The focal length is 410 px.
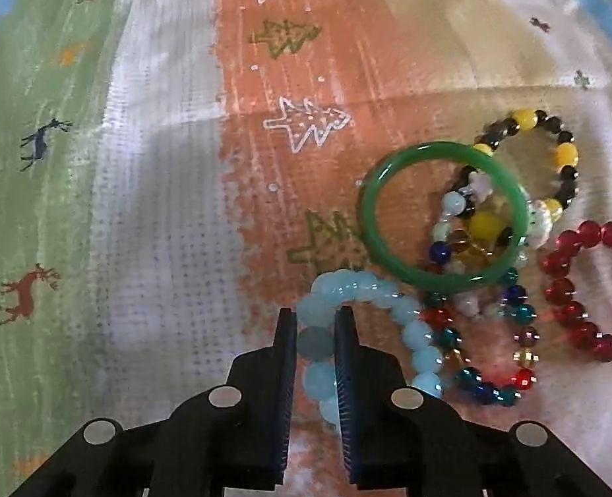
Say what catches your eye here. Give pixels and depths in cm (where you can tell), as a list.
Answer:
- striped cloth (76, 118): 18.7 cm
- light blue bead bracelet (412, 339)
- multicoloured bead bracelet (494, 381)
- green bangle (377, 197)

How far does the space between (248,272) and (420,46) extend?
0.547 ft

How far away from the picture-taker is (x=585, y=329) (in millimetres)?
152

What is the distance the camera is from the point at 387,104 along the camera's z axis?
19.6 cm

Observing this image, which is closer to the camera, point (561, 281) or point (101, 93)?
point (561, 281)

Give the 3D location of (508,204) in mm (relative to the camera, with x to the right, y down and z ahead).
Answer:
(90, -19, 164)

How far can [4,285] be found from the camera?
0.150 m

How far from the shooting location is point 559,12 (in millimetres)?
241

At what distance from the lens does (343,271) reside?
15.2cm

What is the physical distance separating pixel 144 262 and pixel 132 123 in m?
0.078

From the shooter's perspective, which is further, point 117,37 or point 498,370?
point 117,37

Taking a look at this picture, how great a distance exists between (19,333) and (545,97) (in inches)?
11.97

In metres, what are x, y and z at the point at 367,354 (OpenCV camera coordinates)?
(0.015, 0.026, 0.095)

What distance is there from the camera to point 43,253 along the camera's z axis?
0.157m

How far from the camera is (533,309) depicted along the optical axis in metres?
0.150

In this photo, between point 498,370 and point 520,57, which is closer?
point 498,370

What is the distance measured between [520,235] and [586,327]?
0.058 m

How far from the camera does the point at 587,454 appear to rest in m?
0.129
